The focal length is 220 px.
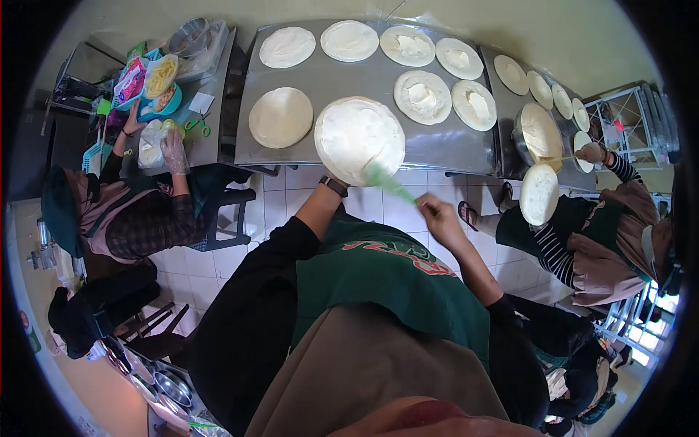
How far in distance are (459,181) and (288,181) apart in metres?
1.113

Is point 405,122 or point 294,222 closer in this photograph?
point 294,222

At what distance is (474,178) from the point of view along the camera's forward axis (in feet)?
4.460

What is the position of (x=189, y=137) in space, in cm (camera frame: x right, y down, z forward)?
(-54.8, -26.8, 58.7)

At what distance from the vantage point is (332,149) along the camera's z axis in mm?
416

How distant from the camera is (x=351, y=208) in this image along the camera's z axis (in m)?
1.324

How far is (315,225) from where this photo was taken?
41.9 cm

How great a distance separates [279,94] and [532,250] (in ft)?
3.392

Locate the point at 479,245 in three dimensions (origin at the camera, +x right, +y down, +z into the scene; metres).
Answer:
(0.954, 0.215, 1.424)

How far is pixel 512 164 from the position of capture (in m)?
0.669

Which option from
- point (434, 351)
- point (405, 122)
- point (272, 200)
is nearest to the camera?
point (434, 351)

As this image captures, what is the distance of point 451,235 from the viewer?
1.228 feet

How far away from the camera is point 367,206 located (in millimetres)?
1360

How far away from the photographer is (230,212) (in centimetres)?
133.7

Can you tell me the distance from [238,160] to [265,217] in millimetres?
776

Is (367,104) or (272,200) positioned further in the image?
(272,200)

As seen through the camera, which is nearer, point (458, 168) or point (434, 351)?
point (434, 351)

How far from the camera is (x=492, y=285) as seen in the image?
0.343 meters

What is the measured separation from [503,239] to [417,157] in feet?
2.110

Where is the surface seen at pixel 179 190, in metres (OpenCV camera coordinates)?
(-0.543, -0.080, 0.561)

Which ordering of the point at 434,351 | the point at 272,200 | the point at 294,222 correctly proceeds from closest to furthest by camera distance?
the point at 434,351
the point at 294,222
the point at 272,200

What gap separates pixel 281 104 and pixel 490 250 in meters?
1.596

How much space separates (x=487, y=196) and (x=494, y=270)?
58.4 centimetres
